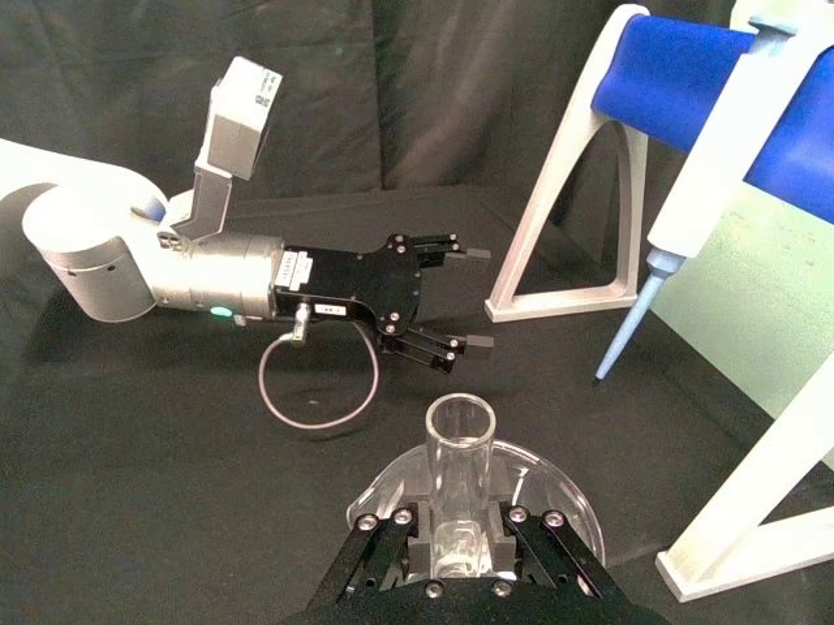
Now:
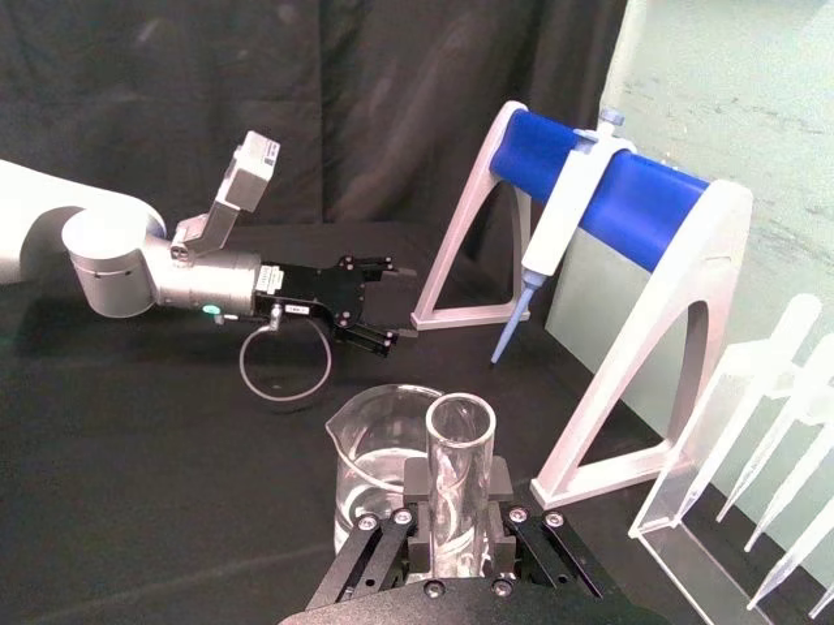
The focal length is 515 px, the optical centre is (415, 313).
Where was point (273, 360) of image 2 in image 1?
[311, 365]
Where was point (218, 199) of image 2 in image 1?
[199, 164]
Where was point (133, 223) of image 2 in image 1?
[114, 202]
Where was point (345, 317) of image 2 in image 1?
[394, 320]
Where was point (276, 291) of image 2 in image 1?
[302, 285]
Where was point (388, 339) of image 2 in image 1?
[453, 349]
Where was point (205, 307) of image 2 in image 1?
[213, 309]
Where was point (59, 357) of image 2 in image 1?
[68, 363]
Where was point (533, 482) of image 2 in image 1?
[661, 556]
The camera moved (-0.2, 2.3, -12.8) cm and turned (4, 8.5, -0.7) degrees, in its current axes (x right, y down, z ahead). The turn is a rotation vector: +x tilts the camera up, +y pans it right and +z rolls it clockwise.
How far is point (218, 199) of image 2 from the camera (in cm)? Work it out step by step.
Match in image 1: (199, 164)
Lens distortion: small
Without the rotation = (199, 164) rotated by (-4, -8.5, 0.7) degrees = (109, 189)
Disparity in x = 109 - 218 = -109 px
Pixels from centre = 109 - 415 = -306 px
Depth = (focal length · move right - pixels from centre · move ahead) / disparity = (515 · (-0.2) - (-306) · (-12.8)) / (-109) = (-103 - 3916.8) / (-109) = -4019.8 / (-109) = 36.9 cm
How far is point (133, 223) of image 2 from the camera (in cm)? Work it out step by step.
Match in image 1: (114, 202)
Lens distortion: small
Without the rotation = (114, 202) rotated by (-4, -8.5, 0.7) degrees = (7, 225)
Disparity in x = 7 - 133 = -126 px
Pixels from centre = 7 - 415 = -408 px
Depth = (focal length · move right - pixels from centre · move ahead) / disparity = (515 · (-0.2) - (-408) · (-12.8)) / (-126) = (-103 - 5222.4) / (-126) = -5325.4 / (-126) = 42.3 cm
